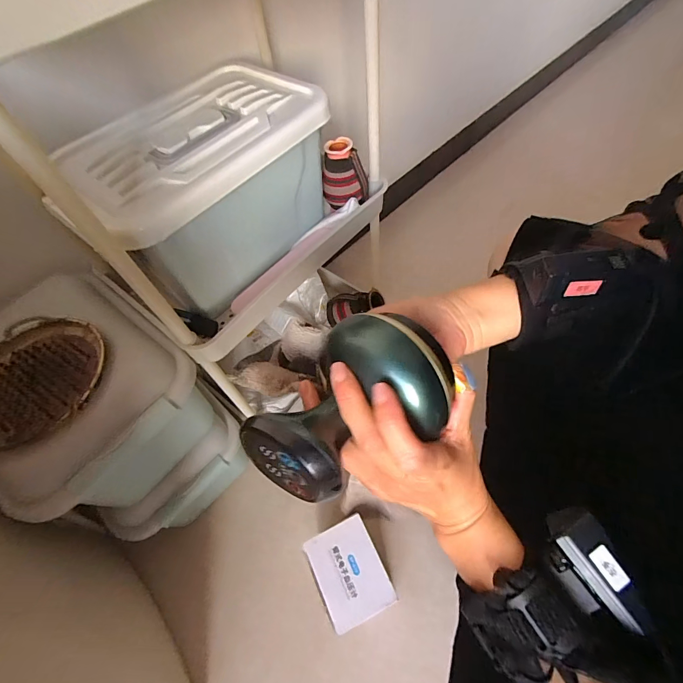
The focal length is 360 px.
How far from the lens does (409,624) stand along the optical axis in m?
0.536

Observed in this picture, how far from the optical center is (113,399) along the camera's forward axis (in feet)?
1.178

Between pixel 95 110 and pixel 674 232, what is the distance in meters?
0.604

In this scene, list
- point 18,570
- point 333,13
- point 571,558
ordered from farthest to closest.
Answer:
1. point 333,13
2. point 18,570
3. point 571,558

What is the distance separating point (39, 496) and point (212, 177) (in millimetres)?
334

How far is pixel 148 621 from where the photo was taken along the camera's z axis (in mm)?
532

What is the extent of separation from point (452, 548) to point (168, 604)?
535 mm

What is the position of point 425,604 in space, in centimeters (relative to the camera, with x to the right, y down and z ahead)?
(12.9, 40.3, 55.5)

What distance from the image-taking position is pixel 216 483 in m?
0.562

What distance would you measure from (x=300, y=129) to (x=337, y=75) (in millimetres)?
342

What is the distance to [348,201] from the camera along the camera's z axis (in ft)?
1.618

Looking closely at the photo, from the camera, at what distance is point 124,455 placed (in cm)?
36.4

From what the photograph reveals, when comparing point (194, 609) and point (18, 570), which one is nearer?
point (18, 570)

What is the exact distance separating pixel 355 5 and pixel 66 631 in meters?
0.927

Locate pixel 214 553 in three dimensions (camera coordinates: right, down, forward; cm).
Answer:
(-21.1, 35.1, 60.1)

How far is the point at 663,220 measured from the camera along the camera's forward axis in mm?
286

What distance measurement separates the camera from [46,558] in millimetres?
497

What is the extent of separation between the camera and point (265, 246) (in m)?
0.468

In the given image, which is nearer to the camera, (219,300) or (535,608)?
(535,608)

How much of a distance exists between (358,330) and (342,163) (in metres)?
0.333

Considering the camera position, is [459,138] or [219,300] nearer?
[219,300]

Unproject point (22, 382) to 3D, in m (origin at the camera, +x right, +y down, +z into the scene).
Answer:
(-0.319, 0.041, 0.361)

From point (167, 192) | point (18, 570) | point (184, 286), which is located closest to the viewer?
point (167, 192)
